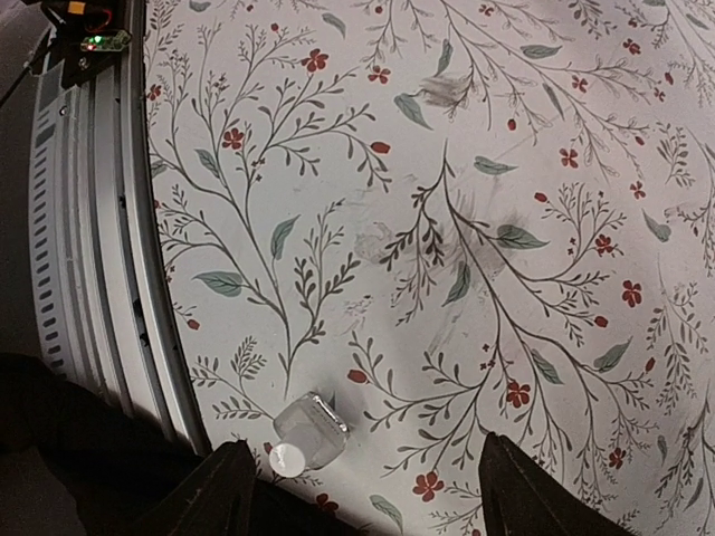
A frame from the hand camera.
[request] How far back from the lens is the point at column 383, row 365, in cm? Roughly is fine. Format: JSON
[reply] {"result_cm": 20}
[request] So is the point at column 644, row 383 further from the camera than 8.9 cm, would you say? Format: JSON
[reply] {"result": true}
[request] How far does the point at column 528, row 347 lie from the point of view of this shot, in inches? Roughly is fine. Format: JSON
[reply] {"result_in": 8}
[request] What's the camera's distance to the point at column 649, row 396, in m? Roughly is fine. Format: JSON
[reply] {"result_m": 0.18}
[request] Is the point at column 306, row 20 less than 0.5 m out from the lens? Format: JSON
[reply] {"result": true}
